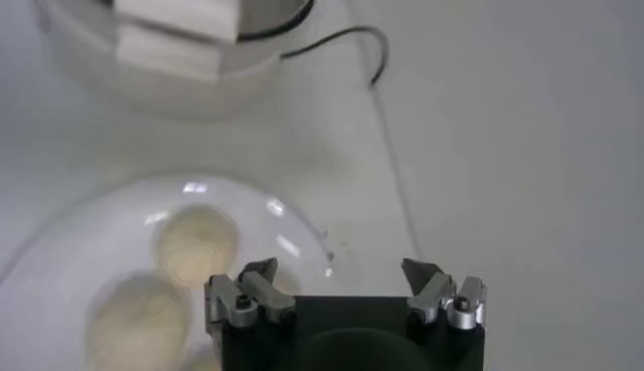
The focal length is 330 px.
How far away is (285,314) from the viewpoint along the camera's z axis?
14.1cm

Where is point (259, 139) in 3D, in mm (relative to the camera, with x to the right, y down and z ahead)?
(-85, -60, 422)

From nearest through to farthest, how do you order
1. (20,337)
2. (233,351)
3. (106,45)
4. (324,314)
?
(233,351) → (324,314) → (20,337) → (106,45)

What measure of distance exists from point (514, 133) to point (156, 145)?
425 mm

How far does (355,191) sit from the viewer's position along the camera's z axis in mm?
453

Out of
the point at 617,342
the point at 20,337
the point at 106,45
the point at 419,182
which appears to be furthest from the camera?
the point at 419,182

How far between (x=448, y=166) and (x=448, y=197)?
0.152ft

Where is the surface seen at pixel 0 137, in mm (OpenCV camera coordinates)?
(-318, -48, 320)

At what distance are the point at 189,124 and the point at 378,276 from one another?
30.2 centimetres

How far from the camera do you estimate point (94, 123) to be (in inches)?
13.96

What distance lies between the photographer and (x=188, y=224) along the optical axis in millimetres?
353

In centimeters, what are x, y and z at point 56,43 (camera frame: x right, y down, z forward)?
(-30.2, -16.0, 36.7)

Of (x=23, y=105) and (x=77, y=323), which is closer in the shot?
(x=77, y=323)

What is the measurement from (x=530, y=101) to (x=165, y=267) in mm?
444

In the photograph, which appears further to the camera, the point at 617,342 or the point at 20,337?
the point at 617,342

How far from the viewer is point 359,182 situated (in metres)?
0.46

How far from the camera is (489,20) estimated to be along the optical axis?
1.413ft

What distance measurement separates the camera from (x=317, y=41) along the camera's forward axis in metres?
0.51

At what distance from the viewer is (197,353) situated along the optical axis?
0.32 metres

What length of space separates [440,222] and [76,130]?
0.47m

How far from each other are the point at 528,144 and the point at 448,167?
13.1 cm

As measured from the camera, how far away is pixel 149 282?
0.33 meters

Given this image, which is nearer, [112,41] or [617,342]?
[617,342]
